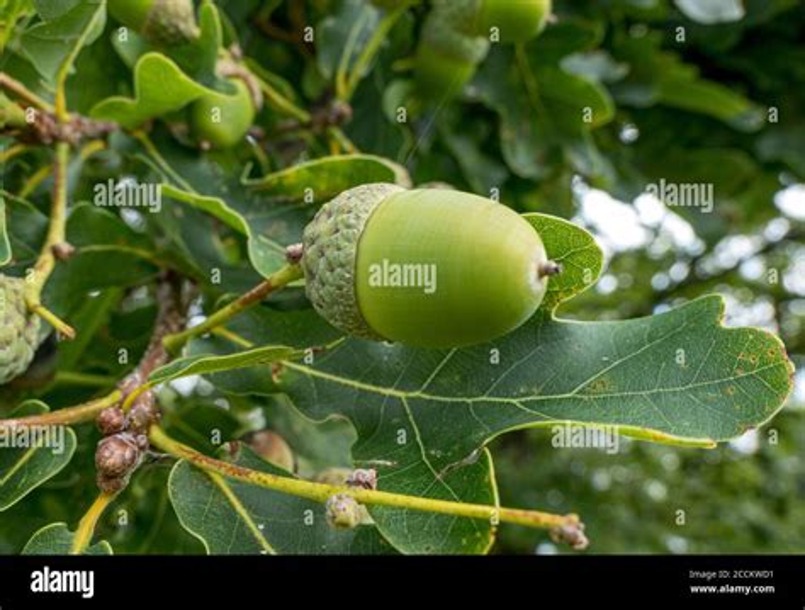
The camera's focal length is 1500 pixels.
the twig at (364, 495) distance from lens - 16.6 cm
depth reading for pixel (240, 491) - 19.2 cm
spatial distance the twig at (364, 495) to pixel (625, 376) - 3.7 cm
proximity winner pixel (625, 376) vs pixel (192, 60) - pixel (625, 376)
